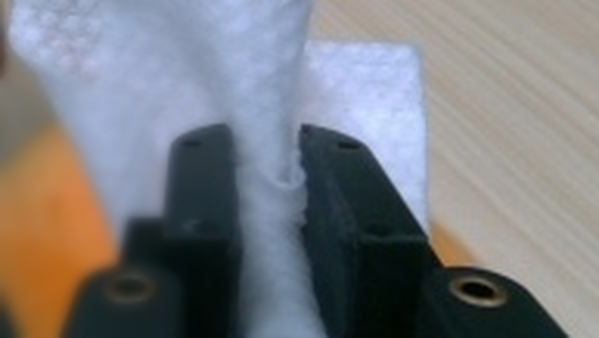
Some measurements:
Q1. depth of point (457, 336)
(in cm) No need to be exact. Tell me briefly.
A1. 6 centimeters from the camera.

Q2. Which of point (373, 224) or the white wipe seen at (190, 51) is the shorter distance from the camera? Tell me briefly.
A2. Point (373, 224), by the look of it.

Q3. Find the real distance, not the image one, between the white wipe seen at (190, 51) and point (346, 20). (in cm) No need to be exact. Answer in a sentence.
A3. My estimate is 23 centimeters.

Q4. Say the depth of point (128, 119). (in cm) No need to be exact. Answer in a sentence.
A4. I'd say 12 centimeters.

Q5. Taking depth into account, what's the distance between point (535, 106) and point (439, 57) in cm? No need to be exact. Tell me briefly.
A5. Estimated: 5 centimeters.

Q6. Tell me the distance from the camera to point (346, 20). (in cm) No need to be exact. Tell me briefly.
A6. 34 centimeters from the camera.

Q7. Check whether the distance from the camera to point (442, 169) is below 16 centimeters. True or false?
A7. False.

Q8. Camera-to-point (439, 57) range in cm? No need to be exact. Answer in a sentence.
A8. I'd estimate 33 centimeters.

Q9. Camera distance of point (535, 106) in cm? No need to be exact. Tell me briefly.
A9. Estimated at 32 centimeters.

